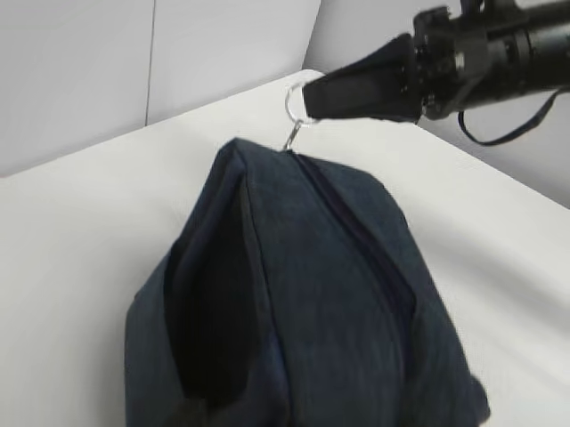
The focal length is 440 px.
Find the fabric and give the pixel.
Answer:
(339, 294)

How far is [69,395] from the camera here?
0.312 meters

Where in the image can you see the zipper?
(346,222)

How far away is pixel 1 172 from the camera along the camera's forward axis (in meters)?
0.430

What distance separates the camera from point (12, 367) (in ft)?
1.012

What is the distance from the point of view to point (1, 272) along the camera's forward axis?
347mm

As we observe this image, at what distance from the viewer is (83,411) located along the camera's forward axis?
30.9 centimetres

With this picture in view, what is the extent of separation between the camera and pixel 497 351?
0.449 metres

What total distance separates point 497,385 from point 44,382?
0.392 metres

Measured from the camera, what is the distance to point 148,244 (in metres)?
0.411

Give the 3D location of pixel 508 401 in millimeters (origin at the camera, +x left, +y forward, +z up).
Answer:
(-209, 416, -189)

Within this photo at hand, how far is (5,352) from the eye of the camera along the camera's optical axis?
0.313m

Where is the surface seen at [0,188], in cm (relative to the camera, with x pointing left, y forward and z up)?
(25.7, 39.5, 1.2)
